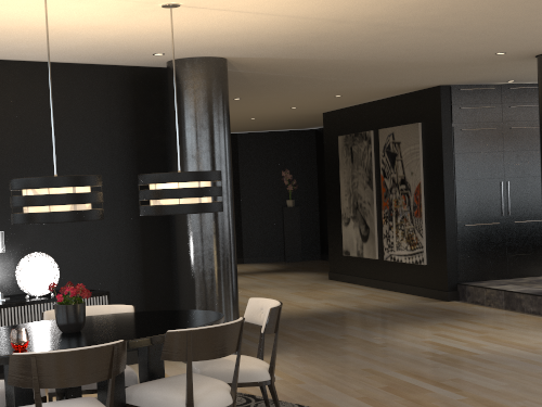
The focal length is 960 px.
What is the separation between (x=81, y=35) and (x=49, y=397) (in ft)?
8.81

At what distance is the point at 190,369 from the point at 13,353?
0.98 meters

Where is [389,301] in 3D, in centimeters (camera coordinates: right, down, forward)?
(154, 128, 1265)

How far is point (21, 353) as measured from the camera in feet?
15.1

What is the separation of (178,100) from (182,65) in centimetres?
31

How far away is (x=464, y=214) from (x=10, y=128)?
6510 millimetres

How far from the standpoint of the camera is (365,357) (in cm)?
860

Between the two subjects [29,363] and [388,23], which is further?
[388,23]

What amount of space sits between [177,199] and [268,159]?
14.2 metres

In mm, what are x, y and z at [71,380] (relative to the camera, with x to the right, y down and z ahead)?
(-994, 879, 4670)

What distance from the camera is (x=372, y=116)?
14.1 meters

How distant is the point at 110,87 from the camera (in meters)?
8.59

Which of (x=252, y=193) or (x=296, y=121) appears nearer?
(x=296, y=121)

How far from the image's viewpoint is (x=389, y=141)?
13.6 m

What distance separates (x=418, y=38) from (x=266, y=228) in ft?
39.8

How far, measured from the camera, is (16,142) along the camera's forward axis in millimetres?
7942

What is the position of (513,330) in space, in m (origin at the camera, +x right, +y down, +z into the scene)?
(2.42, 1.28, 9.83)

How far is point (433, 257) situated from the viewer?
12675 mm

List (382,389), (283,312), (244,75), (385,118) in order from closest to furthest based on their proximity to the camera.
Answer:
(382,389) → (244,75) → (283,312) → (385,118)

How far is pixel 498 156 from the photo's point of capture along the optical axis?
12581 millimetres

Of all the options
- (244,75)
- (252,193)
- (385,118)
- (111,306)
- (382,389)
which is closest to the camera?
(111,306)

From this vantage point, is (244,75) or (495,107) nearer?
(244,75)

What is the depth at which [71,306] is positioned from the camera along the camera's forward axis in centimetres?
544
